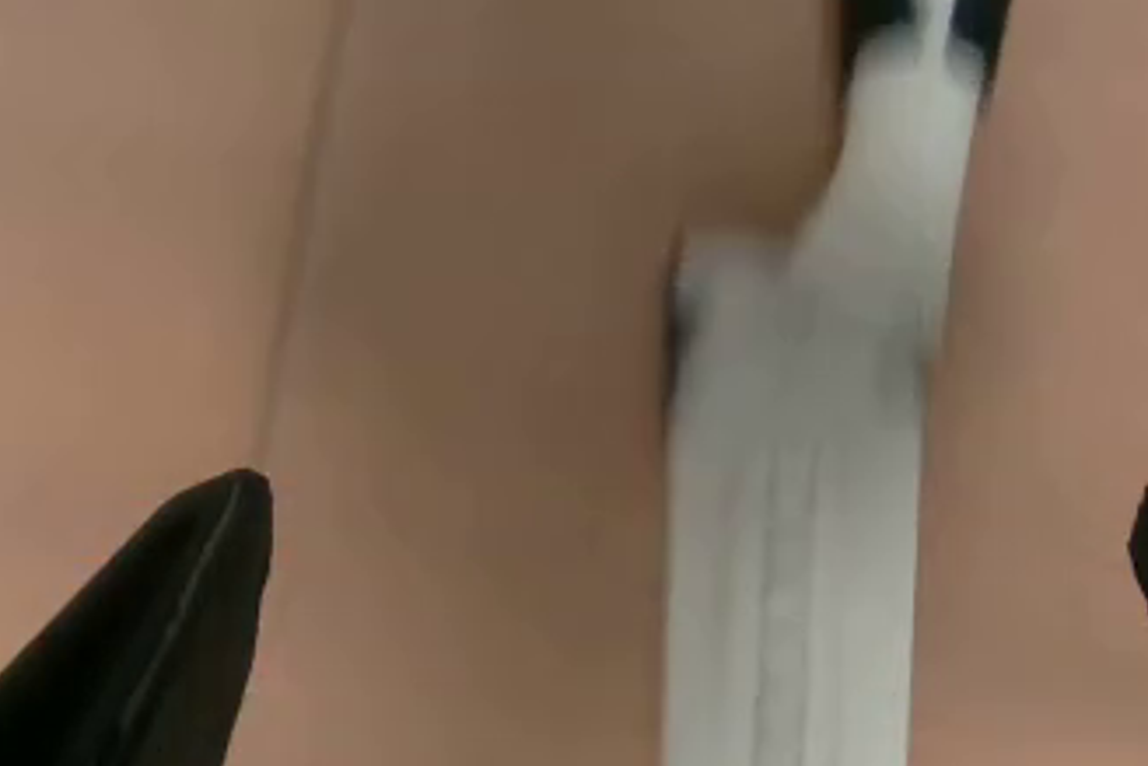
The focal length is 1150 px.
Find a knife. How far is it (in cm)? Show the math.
Position in the image: (806, 753)
Endpoints: (670, 511), (914, 537)
Size in the image = √((914 - 670)² + (537 - 511)²) = 245 px
Physical size ≈ 4.5 cm
Distance from the camera = focal length · physical size / size in the image = 1150 · 4.5 / 245 = 21.1 cm
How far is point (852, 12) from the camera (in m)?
0.223
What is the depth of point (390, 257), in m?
0.225
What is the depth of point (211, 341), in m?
0.222
